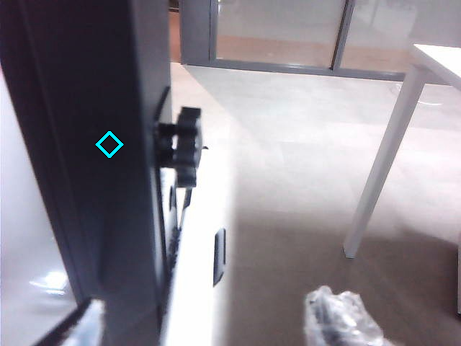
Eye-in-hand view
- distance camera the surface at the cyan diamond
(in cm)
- 7.7cm.
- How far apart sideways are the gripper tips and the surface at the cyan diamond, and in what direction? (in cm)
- Left by 2.0cm.
